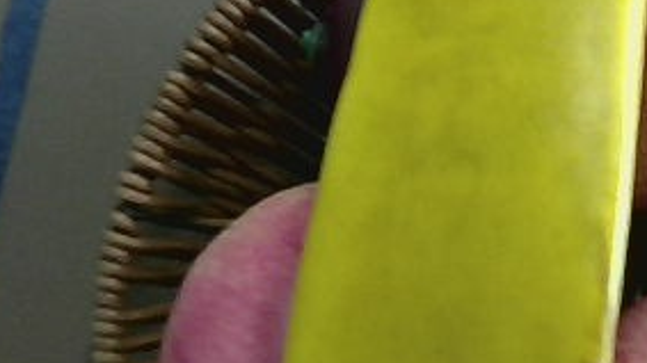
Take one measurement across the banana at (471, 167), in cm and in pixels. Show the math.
Actual size ≈ 3.8 cm
Edges: (326, 152), (629, 185)
Apparent size = √((629 − 326)² + (185 − 152)²) = 305 px
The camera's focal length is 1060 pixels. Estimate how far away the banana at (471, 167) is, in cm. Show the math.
Distance from the camera = focal length × actual size ÷ apparent size = 1060 × 3.8 ÷ 305 = 13.2 cm
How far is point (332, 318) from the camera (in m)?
0.130
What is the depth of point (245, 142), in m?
0.247
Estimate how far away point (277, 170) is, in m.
0.254
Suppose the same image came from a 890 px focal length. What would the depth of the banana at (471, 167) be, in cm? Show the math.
Distance from the camera = focal length × actual size ÷ apparent size = 890 × 3.8 ÷ 305 = 11.1 cm
